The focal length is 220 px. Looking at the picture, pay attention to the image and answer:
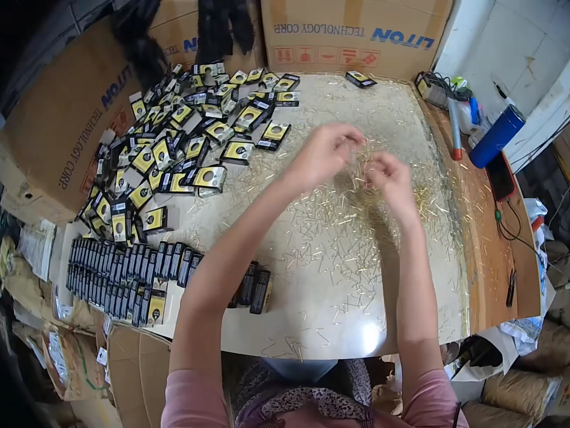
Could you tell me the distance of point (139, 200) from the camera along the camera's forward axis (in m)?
0.45

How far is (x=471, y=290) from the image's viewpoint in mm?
316

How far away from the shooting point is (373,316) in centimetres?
33.9

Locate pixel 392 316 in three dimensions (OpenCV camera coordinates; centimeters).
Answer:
(19.4, 19.0, 33.5)

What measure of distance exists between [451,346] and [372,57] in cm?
96.2

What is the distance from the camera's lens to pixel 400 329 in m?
0.28

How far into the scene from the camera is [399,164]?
291mm

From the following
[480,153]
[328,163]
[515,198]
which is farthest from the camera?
[480,153]

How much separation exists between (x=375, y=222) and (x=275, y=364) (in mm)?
344

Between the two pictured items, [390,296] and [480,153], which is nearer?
[390,296]

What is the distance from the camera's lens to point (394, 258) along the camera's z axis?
0.37 metres

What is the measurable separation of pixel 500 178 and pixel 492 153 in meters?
0.24

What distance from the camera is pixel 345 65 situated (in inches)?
24.04

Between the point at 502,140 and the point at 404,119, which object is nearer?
the point at 502,140

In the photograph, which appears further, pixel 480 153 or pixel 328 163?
pixel 480 153

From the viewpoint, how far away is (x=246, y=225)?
25.8cm

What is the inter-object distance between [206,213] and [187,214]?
0.05m

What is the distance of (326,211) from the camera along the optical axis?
42.8 centimetres

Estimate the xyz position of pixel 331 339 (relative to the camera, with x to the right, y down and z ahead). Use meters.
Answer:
(0.076, 0.222, 0.334)

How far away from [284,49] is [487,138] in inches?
26.53

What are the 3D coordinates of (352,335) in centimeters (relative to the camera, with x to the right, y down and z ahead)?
(11.2, 21.5, 32.9)

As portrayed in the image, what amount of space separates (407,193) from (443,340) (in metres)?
0.31

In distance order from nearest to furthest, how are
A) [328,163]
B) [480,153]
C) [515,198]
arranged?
[328,163], [515,198], [480,153]
